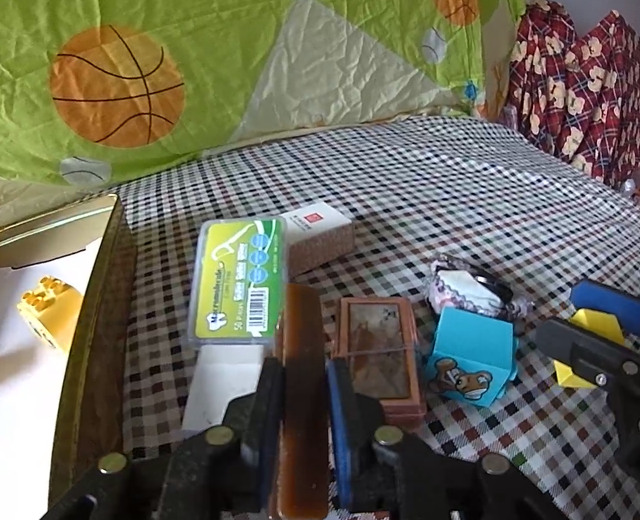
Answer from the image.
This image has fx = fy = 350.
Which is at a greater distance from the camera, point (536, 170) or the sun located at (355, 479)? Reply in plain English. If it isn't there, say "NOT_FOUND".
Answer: NOT_FOUND
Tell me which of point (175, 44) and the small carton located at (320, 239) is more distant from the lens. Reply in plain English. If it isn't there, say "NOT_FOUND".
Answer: The more distant is point (175, 44).
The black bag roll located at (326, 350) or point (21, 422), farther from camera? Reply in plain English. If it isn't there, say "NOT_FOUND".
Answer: NOT_FOUND
